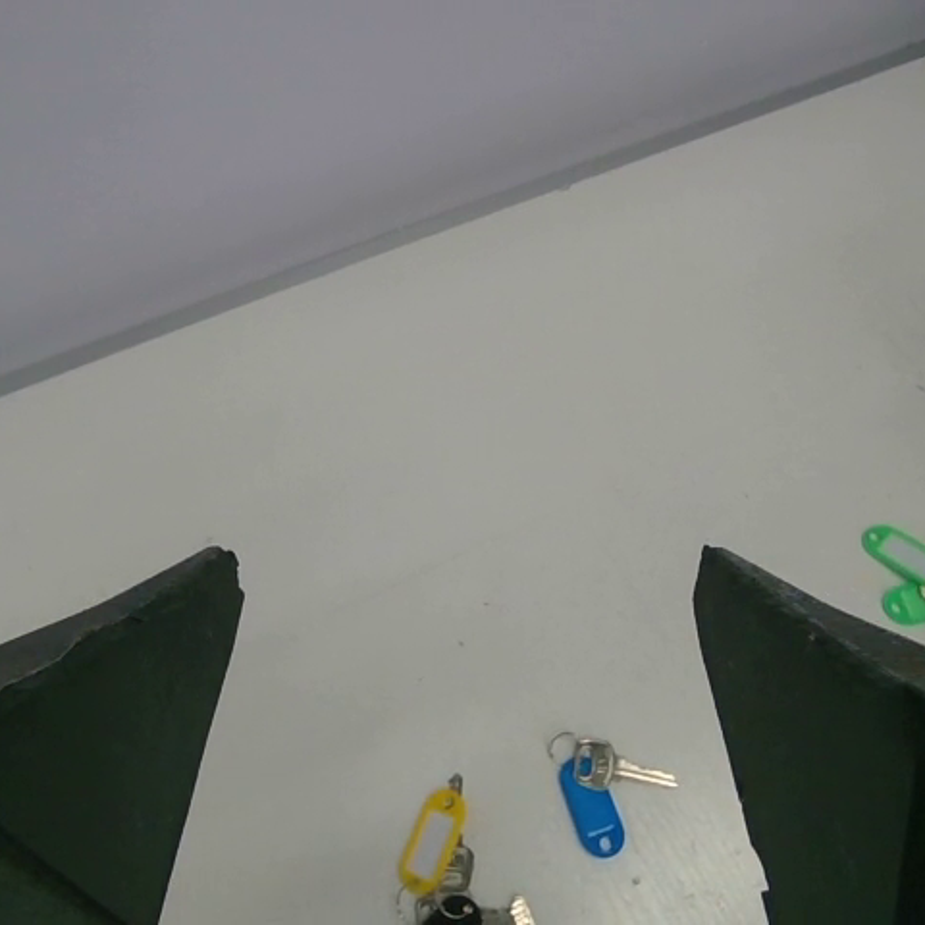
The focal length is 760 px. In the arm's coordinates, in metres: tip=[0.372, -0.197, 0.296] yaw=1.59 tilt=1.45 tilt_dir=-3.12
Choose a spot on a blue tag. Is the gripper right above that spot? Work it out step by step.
Blue tag: at (594, 814)
Spot straight below the gripper: (489, 801)
Error right in the image ≈ 0.052 m
Error up in the image ≈ -0.007 m
Image right, in the arm's axes = (cos(yaw), sin(yaw)) = (cos(1.59), sin(1.59)) = (-0.019, 1.000)
Image up, in the arm's axes = (-sin(yaw), cos(yaw)) = (-1.000, -0.019)
Move = error right · image right + error up · image up = 0.052 · (-0.019, 1.000) + (-0.007) · (-1.000, -0.019) = (0.006, 0.052) m
Target = tip + move = (0.372, -0.197) + (0.006, 0.052) = (0.378, -0.145) m
Length of the move = √(0.006² + 0.052²) = 0.052 m
Lined up (within 0.02 m)? 0.052 ≥ 0.02, so no
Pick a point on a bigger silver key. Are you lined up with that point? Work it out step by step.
Bigger silver key: at (598, 766)
Spot straight below the gripper: (489, 801)
Error right in the image ≈ 0.055 m
Error up in the image ≈ 0.016 m
Image right, in the arm's axes = (cos(yaw), sin(yaw)) = (cos(1.59), sin(1.59)) = (-0.019, 1.000)
Image up, in the arm's axes = (-sin(yaw), cos(yaw)) = (-1.000, -0.019)
Move = error right · image right + error up · image up = 0.055 · (-0.019, 1.000) + 0.016 · (-1.000, -0.019) = (-0.017, 0.055) m
Target = tip + move = (0.372, -0.197) + (-0.017, 0.055) = (0.355, -0.142) m
Length of the move = √((-0.017)² + 0.055²) = 0.058 m
Lined up (within 0.02 m)? 0.058 ≥ 0.02, so no
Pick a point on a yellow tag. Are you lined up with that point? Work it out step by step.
Yellow tag: at (440, 823)
Spot straight below the gripper: (489, 801)
Error right in the image ≈ -0.024 m
Error up in the image ≈ -0.012 m
Image right, in the arm's axes = (cos(yaw), sin(yaw)) = (cos(1.59), sin(1.59)) = (-0.019, 1.000)
Image up, in the arm's axes = (-sin(yaw), cos(yaw)) = (-1.000, -0.019)
Move = error right · image right + error up · image up = -0.024 · (-0.019, 1.000) + (-0.012) · (-1.000, -0.019) = (0.012, -0.024) m
Target = tip + move = (0.372, -0.197) + (0.012, -0.024) = (0.384, -0.221) m
Length of the move = √(0.012² + (-0.024)²) = 0.027 m
Lined up (within 0.02 m)? 0.027 ≥ 0.02, so no
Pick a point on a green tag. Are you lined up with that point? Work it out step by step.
Green tag: at (906, 557)
Spot straight below the gripper: (489, 801)
Error right in the image ≈ 0.243 m
Error up in the image ≈ 0.128 m
Image right, in the arm's axes = (cos(yaw), sin(yaw)) = (cos(1.59), sin(1.59)) = (-0.019, 1.000)
Image up, in the arm's axes = (-sin(yaw), cos(yaw)) = (-1.000, -0.019)
Move = error right · image right + error up · image up = 0.243 · (-0.019, 1.000) + 0.128 · (-1.000, -0.019) = (-0.133, 0.241) m
Target = tip + move = (0.372, -0.197) + (-0.133, 0.241) = (0.239, 0.044) m
Length of the move = √((-0.133)² + 0.241²) = 0.275 m
Lined up (within 0.02 m)? 0.275 ≥ 0.02, so no
